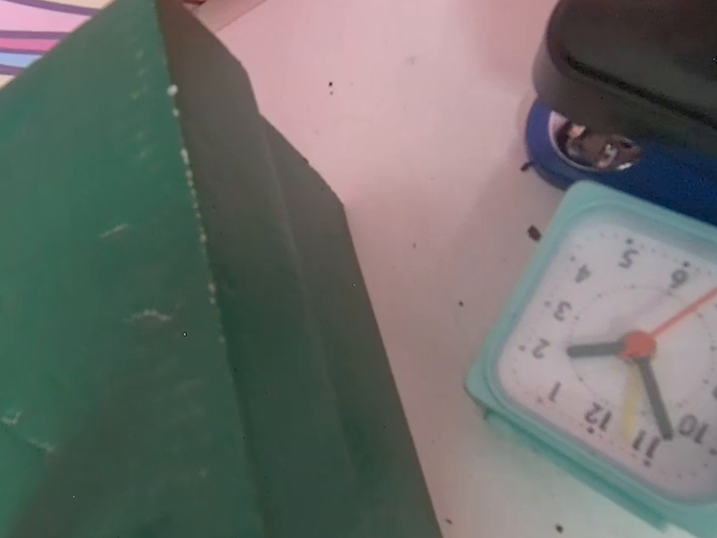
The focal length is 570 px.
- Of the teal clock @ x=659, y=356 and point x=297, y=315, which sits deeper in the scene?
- The teal clock @ x=659, y=356
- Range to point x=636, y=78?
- Around 14.0 centimeters
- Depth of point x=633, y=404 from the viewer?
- Around 14.9 centimeters
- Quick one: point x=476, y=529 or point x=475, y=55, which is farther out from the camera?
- Point x=475, y=55
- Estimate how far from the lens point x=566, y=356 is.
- Around 15.6 centimeters
